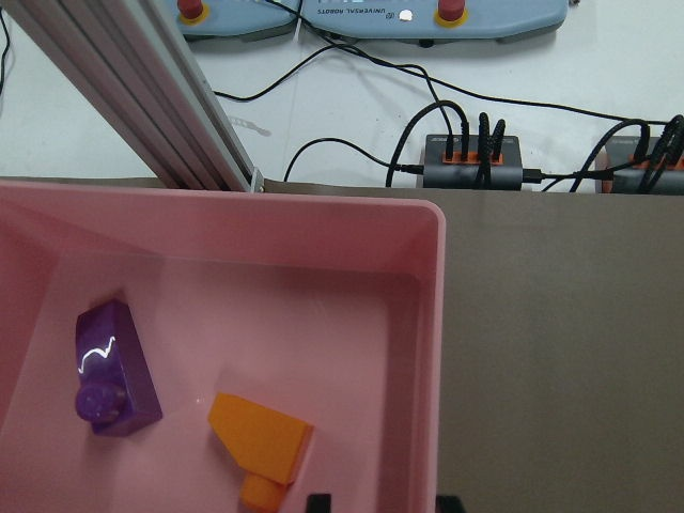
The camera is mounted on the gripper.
How far from the camera would you say point (121, 266) is?
Answer: 0.403m
how far away is point (592, 244) from the camera in this shot
Answer: 0.363m
Distance of point (67, 366) from the lens?
Answer: 0.378m
Is distance camera to point (546, 420) smaller than 0.4m?
Answer: yes
